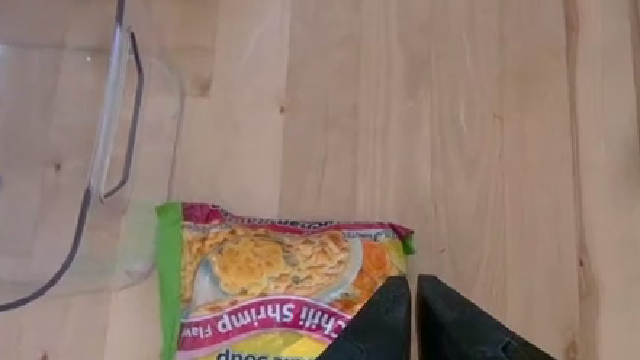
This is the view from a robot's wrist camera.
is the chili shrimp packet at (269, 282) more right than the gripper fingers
no
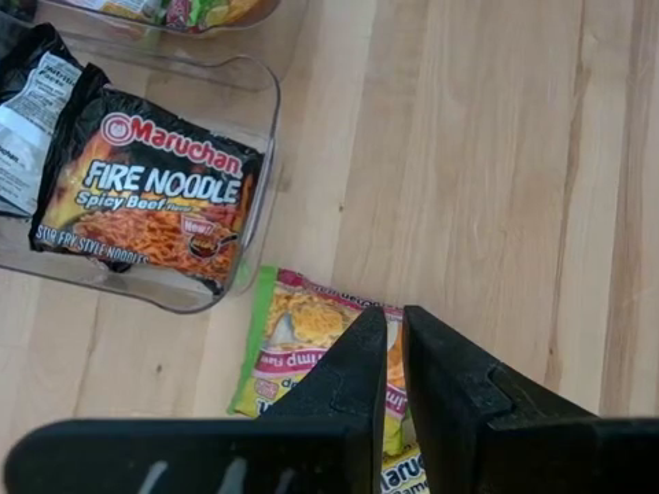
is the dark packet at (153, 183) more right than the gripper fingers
no
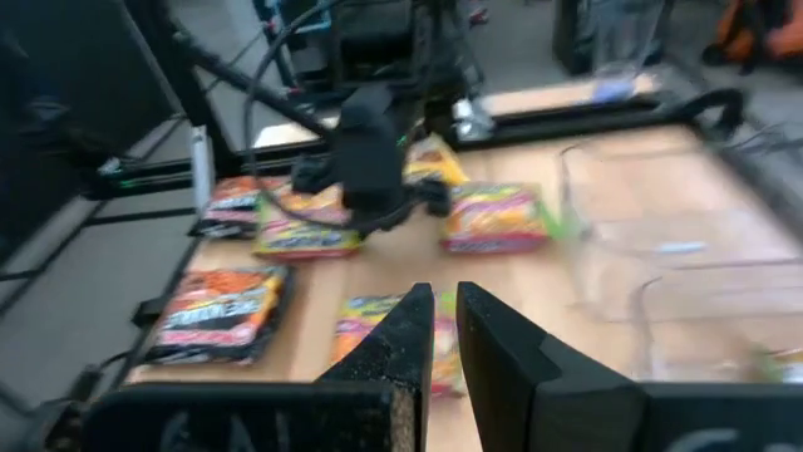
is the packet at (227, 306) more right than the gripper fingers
no
